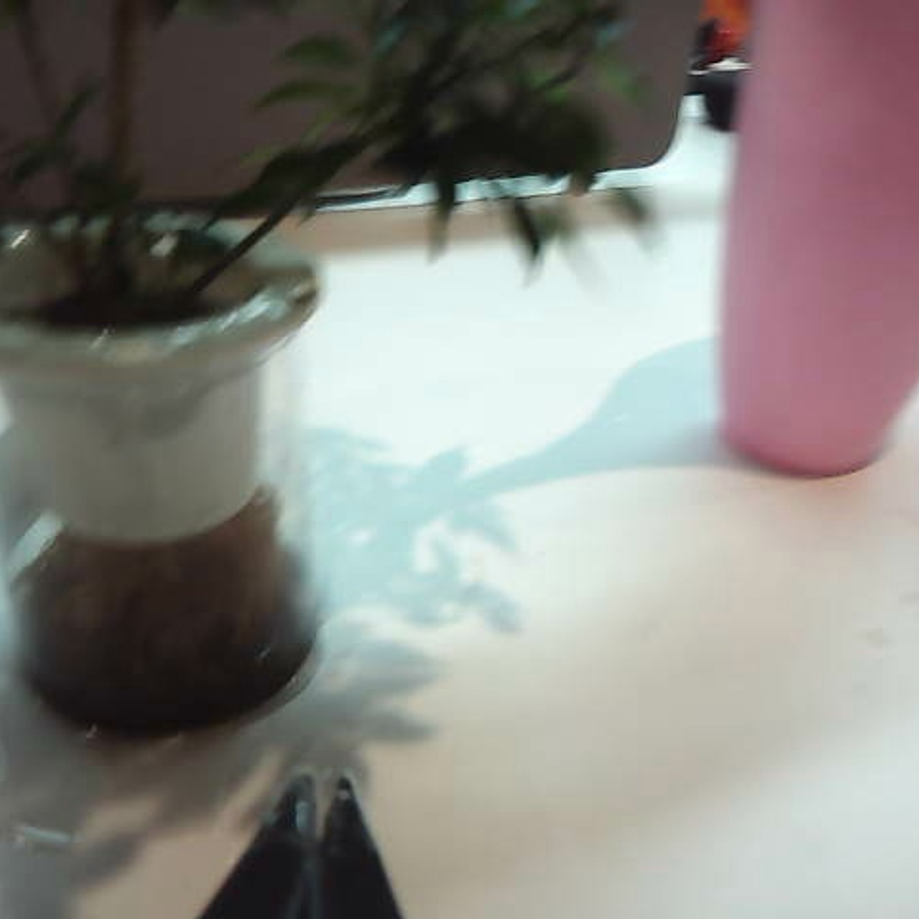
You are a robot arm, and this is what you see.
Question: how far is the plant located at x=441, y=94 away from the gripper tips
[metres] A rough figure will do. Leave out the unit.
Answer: 0.17

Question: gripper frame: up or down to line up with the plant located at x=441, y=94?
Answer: up

